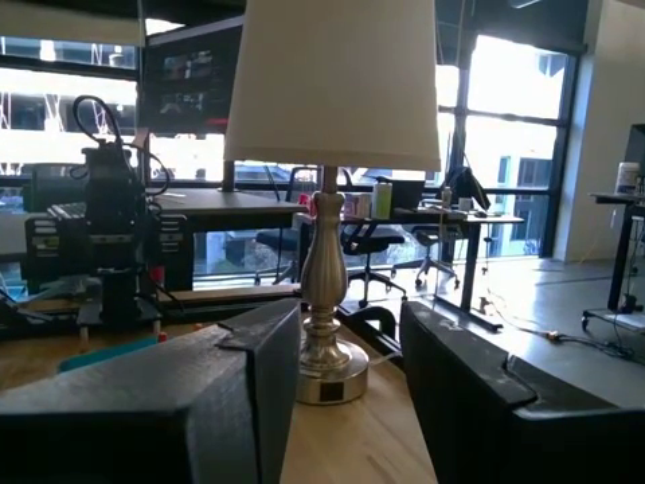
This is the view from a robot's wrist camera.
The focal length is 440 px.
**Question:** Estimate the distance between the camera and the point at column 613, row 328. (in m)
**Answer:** 3.02 m

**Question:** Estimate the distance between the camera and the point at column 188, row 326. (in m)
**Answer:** 0.73 m

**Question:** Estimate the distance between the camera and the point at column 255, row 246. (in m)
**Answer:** 3.38 m

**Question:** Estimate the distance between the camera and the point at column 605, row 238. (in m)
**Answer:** 4.92 m

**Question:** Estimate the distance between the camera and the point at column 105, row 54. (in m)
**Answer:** 2.99 m

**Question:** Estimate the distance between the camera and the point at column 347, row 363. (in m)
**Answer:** 0.55 m

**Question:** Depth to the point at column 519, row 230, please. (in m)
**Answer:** 4.88 m

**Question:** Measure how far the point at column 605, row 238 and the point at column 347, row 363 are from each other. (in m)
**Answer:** 5.38 m

